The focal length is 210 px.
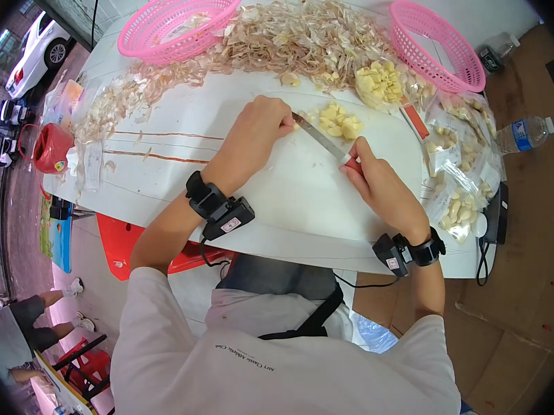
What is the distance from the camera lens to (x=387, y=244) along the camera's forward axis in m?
0.255

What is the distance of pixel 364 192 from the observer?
0.812 feet

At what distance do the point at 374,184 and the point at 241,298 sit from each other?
0.331 meters

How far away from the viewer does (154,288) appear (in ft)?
0.751

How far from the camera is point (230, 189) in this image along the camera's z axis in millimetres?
229

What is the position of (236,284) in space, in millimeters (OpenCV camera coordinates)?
(-85, 162, 423)

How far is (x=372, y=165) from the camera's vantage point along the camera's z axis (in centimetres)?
22.9

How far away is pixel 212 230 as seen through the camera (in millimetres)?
264

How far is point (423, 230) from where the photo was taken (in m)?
0.213

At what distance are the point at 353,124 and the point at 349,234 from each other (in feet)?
0.544

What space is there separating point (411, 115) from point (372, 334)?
108.9 centimetres

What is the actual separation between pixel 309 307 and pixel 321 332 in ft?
0.202

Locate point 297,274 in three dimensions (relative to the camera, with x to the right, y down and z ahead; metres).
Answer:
(0.045, 0.147, 0.451)

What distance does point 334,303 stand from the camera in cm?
41.8

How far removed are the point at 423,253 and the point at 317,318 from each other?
0.811ft

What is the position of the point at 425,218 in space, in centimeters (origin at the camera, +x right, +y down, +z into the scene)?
(18.8, 1.3, 22.1)

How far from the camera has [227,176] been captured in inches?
8.67

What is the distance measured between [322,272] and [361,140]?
32.8cm
